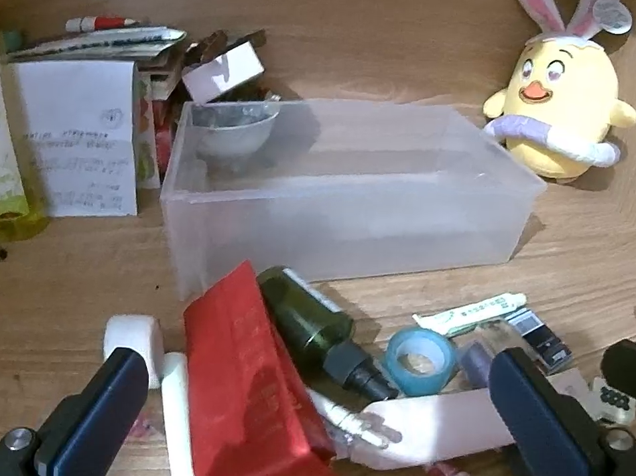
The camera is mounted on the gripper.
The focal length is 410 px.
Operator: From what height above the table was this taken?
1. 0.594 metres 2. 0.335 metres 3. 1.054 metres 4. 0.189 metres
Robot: 4. 0.189 metres
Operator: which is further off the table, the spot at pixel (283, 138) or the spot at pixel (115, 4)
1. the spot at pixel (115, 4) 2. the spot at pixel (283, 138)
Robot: 1. the spot at pixel (115, 4)
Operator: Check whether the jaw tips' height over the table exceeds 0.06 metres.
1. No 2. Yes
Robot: 2. Yes
